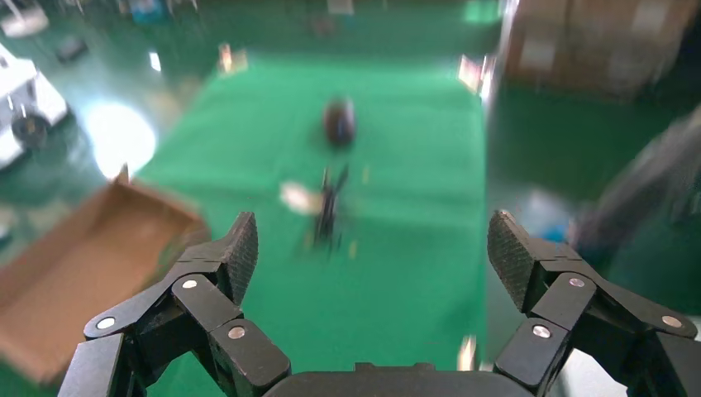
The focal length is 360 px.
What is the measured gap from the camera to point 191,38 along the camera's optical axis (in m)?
2.641

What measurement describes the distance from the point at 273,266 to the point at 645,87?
1896 millimetres

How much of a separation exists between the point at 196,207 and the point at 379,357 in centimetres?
36.0

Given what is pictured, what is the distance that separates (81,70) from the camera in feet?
7.879

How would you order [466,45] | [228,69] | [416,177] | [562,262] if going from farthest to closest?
[466,45] > [228,69] > [416,177] > [562,262]

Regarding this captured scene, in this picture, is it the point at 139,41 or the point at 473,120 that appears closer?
the point at 473,120

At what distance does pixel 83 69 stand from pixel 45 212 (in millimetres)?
1331

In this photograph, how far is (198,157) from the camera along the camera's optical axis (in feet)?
2.100

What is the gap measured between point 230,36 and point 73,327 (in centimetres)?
262.3

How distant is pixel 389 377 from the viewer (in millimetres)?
72

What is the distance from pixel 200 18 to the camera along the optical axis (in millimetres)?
2858

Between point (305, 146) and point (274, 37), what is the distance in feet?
7.363

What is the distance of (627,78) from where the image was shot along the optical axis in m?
1.599

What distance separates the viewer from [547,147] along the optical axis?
5.260 feet

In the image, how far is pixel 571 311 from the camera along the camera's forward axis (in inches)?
3.63

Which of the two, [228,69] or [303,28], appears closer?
[228,69]

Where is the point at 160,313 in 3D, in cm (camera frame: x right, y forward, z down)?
(-5.4, 10.1, 3.1)

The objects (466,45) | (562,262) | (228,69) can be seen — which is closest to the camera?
(562,262)

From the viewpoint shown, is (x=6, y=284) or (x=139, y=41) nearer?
(x=6, y=284)

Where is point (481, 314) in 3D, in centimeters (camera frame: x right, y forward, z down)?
(15.9, 43.7, 13.6)

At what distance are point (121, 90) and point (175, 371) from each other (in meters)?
2.366

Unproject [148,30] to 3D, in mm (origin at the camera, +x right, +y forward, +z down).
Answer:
(-1578, 2770, -1343)

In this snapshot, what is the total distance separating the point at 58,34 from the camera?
109.36 inches
